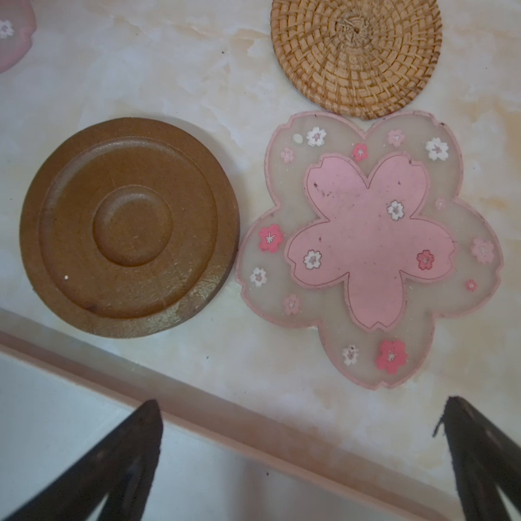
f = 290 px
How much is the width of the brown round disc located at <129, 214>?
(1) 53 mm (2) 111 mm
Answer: 2
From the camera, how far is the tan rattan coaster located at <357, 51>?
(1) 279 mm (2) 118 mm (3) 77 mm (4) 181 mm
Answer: 4
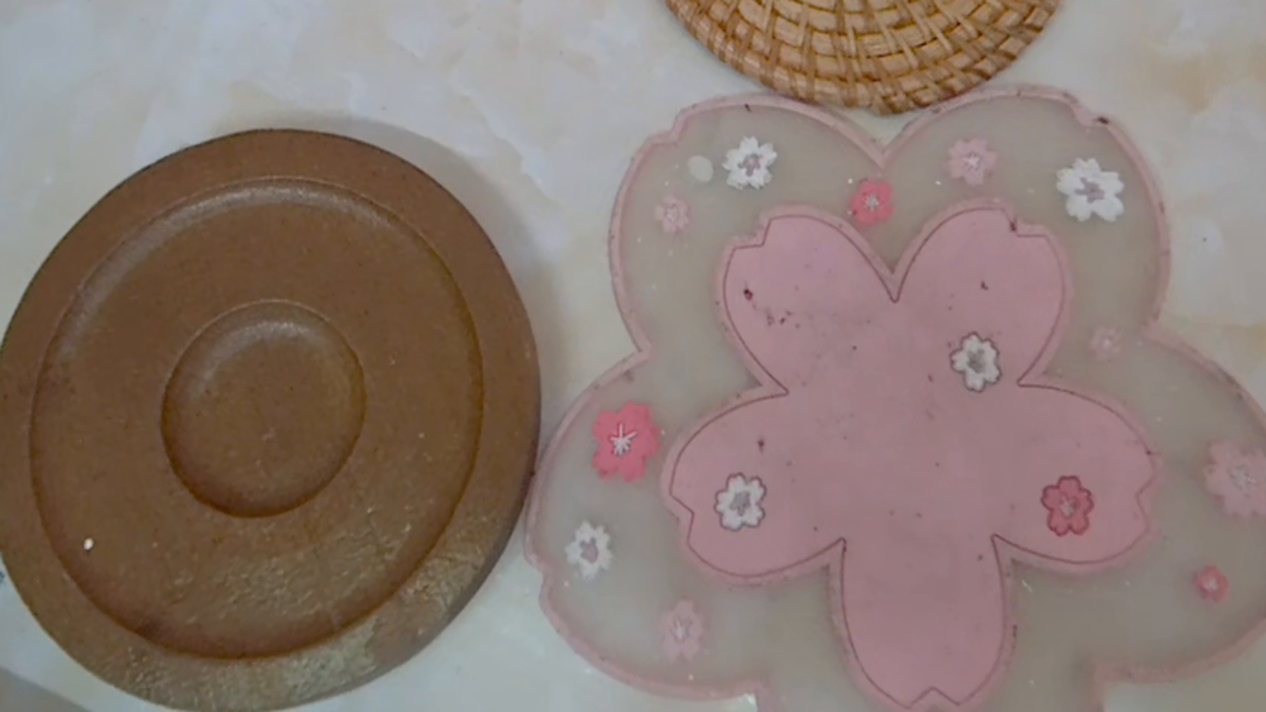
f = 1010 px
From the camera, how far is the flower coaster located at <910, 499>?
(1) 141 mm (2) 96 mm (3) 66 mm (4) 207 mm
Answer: 4
